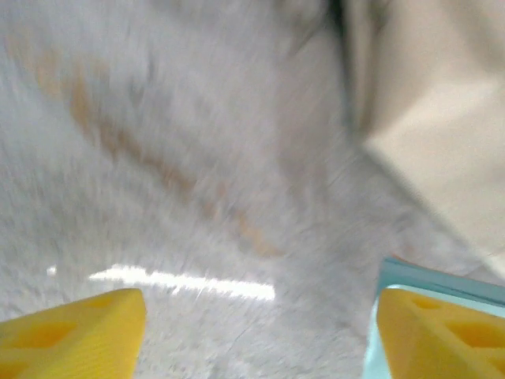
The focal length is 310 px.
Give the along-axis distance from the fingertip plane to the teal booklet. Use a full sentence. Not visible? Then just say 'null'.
Moving straight along its axis, the tool tip reaches the level of the teal booklet after 1.2 cm.

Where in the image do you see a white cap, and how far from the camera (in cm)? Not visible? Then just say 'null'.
null

